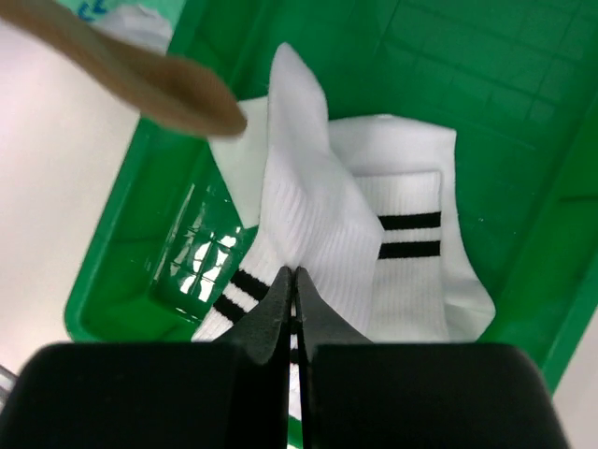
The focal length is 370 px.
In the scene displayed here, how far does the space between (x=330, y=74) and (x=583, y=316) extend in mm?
195

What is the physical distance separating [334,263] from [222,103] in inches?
4.09

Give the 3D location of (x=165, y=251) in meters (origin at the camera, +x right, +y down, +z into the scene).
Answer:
(-0.092, 0.018, 0.255)

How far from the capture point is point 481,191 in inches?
9.01

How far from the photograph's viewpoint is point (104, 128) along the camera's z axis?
26.7 cm

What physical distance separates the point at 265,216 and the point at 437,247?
124 millimetres

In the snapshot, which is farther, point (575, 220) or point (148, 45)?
point (148, 45)

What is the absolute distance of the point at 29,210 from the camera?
0.276m

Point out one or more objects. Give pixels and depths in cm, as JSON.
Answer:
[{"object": "green tray", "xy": [467, 84], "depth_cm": 23.0}, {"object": "white sock", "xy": [308, 196], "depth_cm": 16.4}]

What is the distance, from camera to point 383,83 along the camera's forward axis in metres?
0.237

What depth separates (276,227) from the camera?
0.489 ft

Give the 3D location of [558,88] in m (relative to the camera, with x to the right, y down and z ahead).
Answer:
(0.161, -0.084, 0.223)

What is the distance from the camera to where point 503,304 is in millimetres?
221

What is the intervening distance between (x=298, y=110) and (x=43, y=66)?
0.225 m

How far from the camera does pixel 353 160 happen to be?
0.226 metres

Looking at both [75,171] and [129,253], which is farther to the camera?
[75,171]

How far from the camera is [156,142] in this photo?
20.4 centimetres

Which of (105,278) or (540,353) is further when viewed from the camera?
(105,278)
